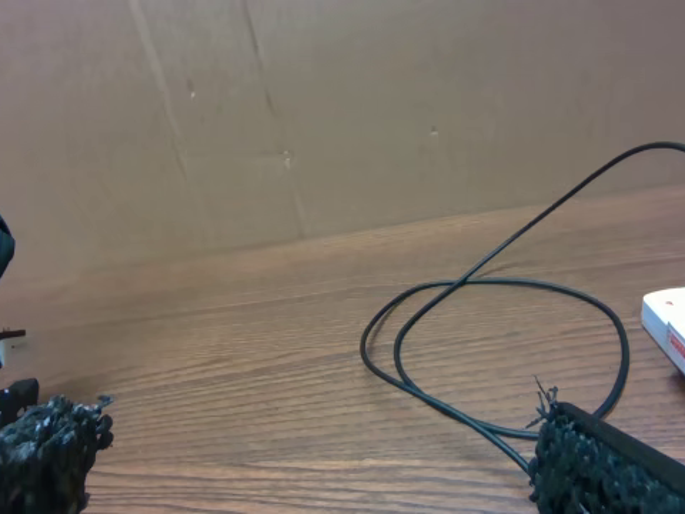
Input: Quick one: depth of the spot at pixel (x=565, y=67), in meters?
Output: 0.518 m
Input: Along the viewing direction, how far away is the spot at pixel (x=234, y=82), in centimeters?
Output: 56.3 cm
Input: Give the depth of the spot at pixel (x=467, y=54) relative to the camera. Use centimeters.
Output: 52.2 cm
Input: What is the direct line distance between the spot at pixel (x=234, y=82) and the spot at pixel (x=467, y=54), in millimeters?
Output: 275 mm
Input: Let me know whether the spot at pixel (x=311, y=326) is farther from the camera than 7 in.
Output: Yep
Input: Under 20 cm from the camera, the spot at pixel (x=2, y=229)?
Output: Nope
